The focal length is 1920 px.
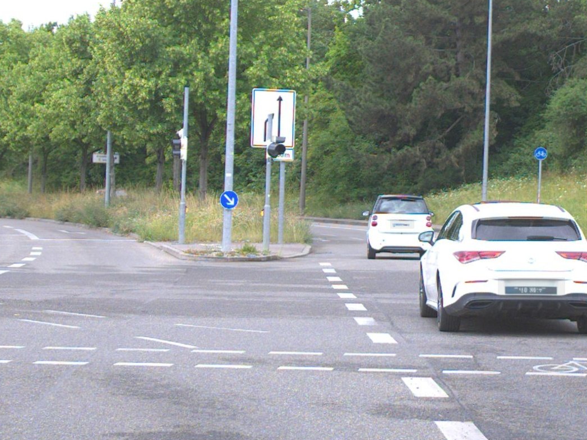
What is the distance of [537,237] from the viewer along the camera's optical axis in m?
20.1

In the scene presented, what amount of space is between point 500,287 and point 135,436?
896 cm

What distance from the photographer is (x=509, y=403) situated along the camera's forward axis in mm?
13689

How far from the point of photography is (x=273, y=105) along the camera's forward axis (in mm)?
53291

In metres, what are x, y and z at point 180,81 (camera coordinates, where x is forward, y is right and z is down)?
(61.00, -3.60, -4.37)

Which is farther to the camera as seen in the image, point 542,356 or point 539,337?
point 539,337

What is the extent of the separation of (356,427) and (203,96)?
133ft

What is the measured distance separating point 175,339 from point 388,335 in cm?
250

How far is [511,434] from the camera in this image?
1185cm

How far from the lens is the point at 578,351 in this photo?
61.9 feet

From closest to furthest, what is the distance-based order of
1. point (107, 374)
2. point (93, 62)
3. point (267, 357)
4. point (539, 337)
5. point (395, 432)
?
point (395, 432)
point (107, 374)
point (267, 357)
point (539, 337)
point (93, 62)

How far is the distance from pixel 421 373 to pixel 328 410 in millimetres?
3038

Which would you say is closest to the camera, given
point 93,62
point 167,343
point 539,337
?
point 167,343

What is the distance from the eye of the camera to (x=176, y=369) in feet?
52.9

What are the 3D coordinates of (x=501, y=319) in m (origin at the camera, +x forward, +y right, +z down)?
(20.64, 2.24, 1.06)

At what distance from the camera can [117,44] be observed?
229 feet

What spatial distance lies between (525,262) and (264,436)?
28.6 feet

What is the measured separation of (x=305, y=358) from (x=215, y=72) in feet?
143

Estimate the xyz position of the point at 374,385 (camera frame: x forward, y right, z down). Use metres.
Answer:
(14.95, 0.63, 1.28)

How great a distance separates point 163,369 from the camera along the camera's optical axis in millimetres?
16140

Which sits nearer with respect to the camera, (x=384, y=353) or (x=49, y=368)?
(x=49, y=368)

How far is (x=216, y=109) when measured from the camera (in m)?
63.6
